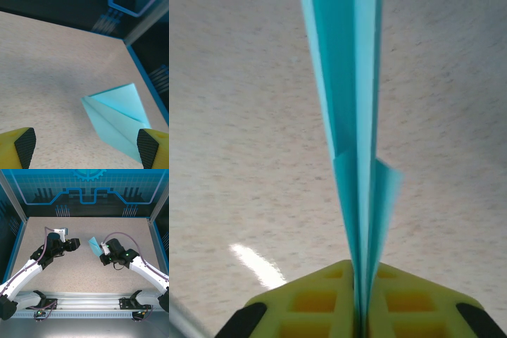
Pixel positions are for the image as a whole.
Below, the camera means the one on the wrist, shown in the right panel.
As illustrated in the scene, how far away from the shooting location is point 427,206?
248mm

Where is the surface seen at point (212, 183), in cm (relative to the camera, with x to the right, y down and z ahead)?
(-13.4, 1.5, 30.3)

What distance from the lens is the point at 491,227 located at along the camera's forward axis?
0.23 metres

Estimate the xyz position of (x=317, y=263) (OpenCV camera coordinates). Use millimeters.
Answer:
(-19, 89, 262)

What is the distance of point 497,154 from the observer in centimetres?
24.1

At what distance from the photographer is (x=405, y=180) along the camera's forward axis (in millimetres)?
256

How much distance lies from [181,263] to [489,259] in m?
0.30

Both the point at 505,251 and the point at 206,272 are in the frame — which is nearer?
the point at 505,251

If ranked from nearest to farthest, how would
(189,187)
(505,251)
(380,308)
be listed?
1. (380,308)
2. (505,251)
3. (189,187)

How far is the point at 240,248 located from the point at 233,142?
112 mm

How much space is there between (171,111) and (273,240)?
196mm

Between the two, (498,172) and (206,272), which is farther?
(206,272)

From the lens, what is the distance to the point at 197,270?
0.29 metres

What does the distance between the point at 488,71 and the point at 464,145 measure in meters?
0.08

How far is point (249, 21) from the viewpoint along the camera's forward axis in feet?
1.08

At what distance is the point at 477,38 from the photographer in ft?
0.87

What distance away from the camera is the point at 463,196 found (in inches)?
9.52
